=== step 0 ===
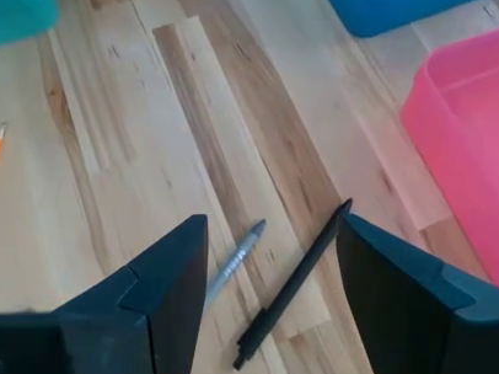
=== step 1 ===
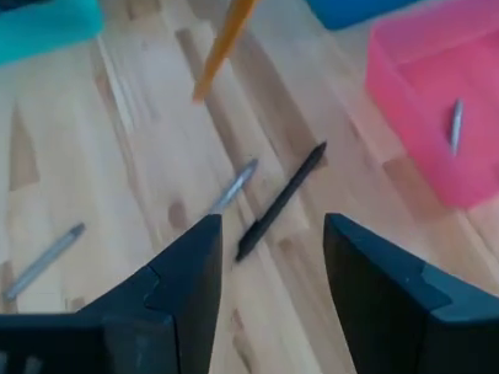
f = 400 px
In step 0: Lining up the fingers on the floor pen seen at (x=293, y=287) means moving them 2.6 centimeters to the right and 12.7 centimeters down.
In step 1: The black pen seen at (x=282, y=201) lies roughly 26.3 centimeters from the fingertips.
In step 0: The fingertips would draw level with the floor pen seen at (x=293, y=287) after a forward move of 13.8 centimeters.
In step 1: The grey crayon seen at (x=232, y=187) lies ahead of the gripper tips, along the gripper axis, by 25.1 centimeters.
